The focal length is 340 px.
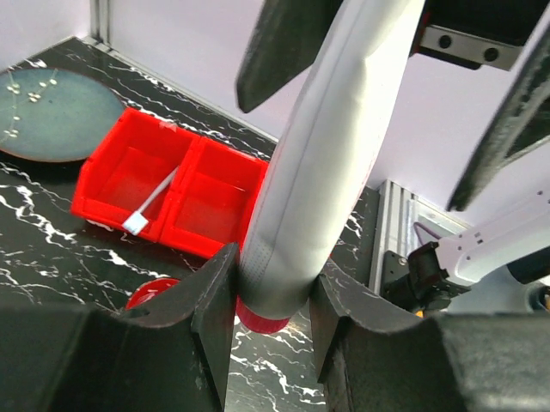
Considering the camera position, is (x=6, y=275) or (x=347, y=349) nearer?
(x=347, y=349)

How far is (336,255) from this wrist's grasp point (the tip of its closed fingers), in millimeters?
488

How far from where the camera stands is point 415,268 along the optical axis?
525 millimetres

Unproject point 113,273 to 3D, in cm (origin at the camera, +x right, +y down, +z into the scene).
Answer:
(-21.9, 8.7, 45.0)

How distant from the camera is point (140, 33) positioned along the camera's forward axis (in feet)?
2.36

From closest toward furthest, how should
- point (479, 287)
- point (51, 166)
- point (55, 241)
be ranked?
point (55, 241) < point (51, 166) < point (479, 287)

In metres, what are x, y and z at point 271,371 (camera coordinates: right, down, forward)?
(-0.007, 0.222, 0.456)

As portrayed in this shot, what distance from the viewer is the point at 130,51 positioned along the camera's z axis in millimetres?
754

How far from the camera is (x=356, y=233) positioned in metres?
0.67

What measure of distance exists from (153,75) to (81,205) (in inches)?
15.76

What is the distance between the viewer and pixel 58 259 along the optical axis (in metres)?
0.43

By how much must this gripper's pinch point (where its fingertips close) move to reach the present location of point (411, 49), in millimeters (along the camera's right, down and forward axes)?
(64, -92, 2)

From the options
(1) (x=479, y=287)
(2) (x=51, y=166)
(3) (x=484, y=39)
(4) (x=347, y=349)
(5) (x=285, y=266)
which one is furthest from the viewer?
(1) (x=479, y=287)

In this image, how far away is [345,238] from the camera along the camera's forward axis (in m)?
0.65

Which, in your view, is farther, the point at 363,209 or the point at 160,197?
the point at 363,209

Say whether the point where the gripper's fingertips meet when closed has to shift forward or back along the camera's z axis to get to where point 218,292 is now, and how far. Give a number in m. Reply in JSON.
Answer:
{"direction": "back", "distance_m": 0.054}

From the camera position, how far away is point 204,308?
7.8 cm

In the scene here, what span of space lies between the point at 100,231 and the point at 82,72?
35.2cm

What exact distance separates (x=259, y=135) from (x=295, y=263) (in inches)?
25.29

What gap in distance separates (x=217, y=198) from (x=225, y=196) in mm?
16

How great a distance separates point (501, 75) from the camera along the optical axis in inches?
23.48

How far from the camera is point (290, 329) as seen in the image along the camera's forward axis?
501mm

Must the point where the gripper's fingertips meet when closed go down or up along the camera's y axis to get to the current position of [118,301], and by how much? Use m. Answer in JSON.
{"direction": "down", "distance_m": 0.101}

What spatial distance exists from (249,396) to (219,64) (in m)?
0.64

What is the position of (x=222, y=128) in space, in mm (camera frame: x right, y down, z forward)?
(-112, -167, 692)

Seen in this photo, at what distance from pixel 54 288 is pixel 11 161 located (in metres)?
0.21

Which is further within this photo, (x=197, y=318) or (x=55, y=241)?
(x=55, y=241)
